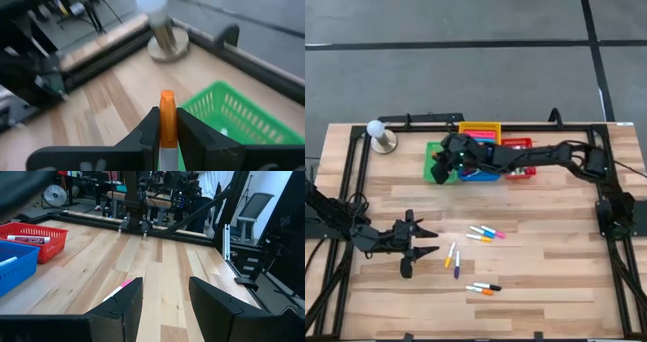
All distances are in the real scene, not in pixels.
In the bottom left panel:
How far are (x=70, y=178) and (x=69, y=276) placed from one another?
4235mm

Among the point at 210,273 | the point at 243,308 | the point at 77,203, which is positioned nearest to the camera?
the point at 243,308

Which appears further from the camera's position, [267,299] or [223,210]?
[267,299]

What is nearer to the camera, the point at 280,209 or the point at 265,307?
the point at 265,307

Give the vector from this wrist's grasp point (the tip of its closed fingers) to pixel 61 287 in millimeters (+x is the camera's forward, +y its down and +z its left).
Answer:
(197, 41, 195)

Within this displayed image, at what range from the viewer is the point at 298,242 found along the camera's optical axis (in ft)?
2.000

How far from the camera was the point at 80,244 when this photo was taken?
488 millimetres

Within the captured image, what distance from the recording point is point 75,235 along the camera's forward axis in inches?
21.73

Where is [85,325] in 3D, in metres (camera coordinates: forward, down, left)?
(0.035, 0.016, 0.016)

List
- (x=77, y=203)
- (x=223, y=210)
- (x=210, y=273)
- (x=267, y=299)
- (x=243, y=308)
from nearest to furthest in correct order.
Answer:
(x=243, y=308) < (x=210, y=273) < (x=223, y=210) < (x=267, y=299) < (x=77, y=203)

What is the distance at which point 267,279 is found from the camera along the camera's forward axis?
235.0cm

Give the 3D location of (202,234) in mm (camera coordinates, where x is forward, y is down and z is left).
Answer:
(773, -116, -247)

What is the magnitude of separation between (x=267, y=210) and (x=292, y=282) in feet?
4.257

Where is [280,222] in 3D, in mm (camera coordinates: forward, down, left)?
(617, -146, -513)

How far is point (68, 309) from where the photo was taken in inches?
10.40

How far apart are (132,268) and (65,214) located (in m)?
0.498

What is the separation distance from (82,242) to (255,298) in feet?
1.745

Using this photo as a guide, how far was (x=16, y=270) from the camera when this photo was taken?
0.276m

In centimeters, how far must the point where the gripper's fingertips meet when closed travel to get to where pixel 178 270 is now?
33.9

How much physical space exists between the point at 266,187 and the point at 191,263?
330.3 centimetres

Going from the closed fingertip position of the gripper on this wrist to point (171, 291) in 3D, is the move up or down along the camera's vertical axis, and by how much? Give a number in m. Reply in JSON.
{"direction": "down", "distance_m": 0.058}

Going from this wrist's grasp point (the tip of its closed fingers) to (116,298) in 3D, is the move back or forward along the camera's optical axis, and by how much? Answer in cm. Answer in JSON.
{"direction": "back", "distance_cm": 3.7}

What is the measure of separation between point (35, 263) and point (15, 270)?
48 millimetres

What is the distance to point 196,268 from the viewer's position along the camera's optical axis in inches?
18.55

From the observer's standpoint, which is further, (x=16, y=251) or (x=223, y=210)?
(x=223, y=210)

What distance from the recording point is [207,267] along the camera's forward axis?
19.28 inches

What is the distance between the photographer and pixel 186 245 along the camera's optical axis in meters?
0.638
